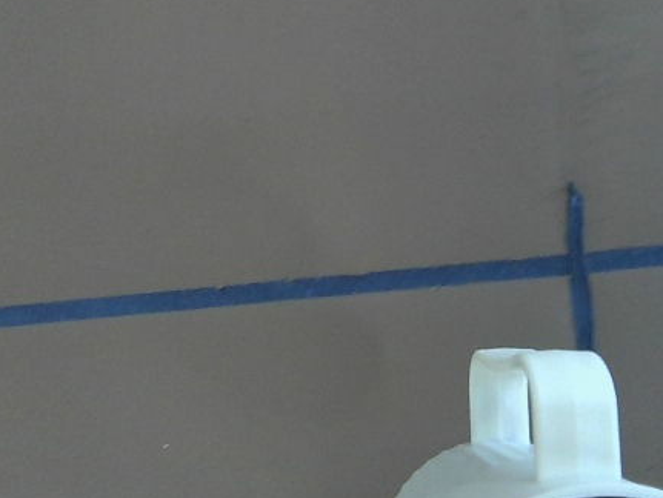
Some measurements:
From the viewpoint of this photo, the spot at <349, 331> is 33.2 cm away.
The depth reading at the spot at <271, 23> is 33.5 cm.
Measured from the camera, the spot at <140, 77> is 33.9 cm away.
